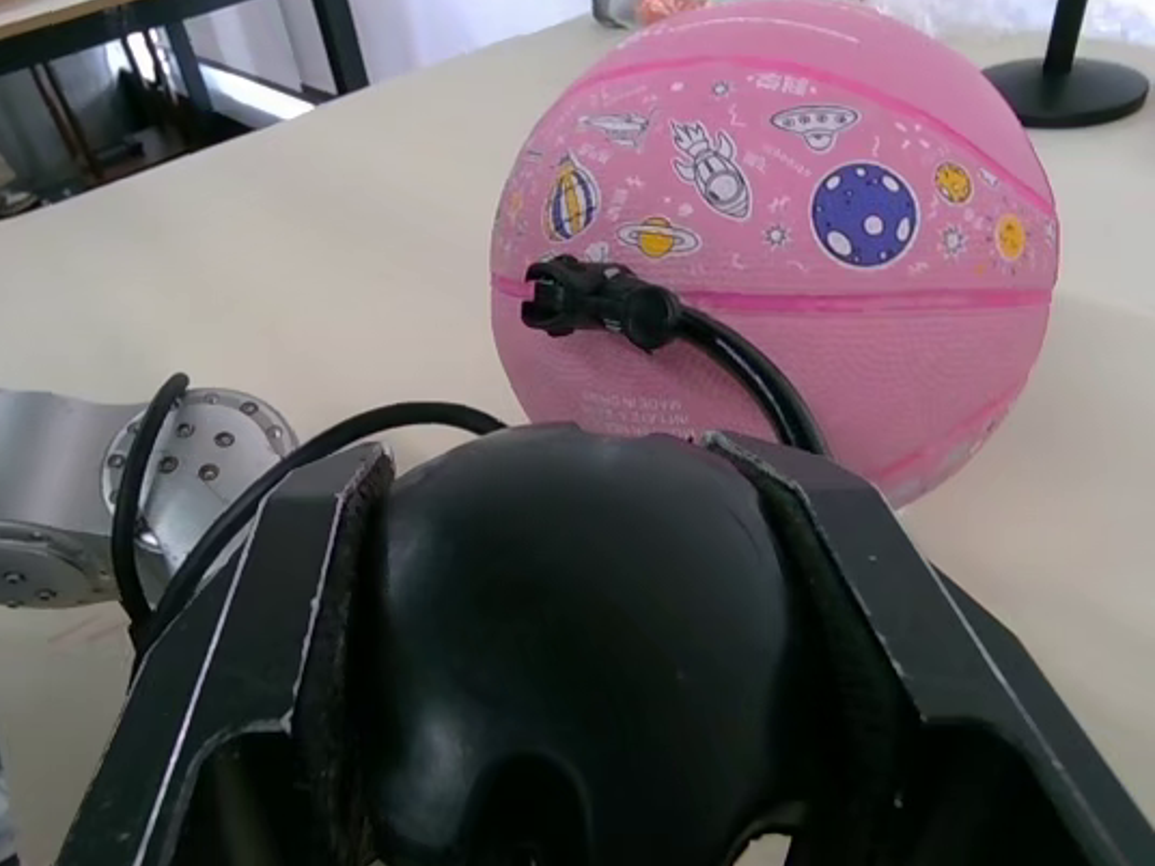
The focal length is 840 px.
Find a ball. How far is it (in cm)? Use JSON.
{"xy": [794, 162], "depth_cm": 21.2}
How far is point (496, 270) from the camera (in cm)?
27.4
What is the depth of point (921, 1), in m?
0.580
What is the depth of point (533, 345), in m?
0.250
